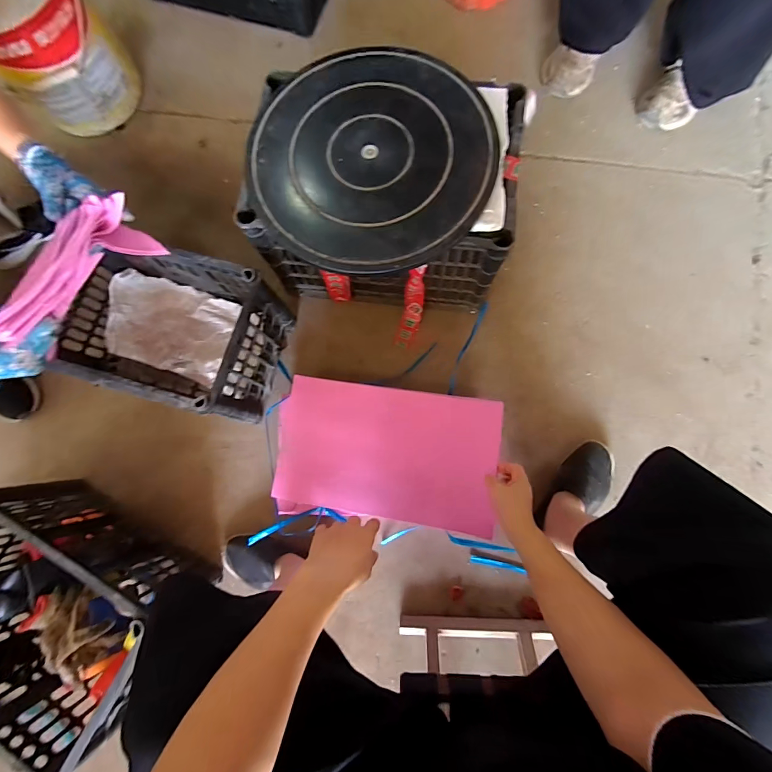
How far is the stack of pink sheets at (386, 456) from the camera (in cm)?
68.6
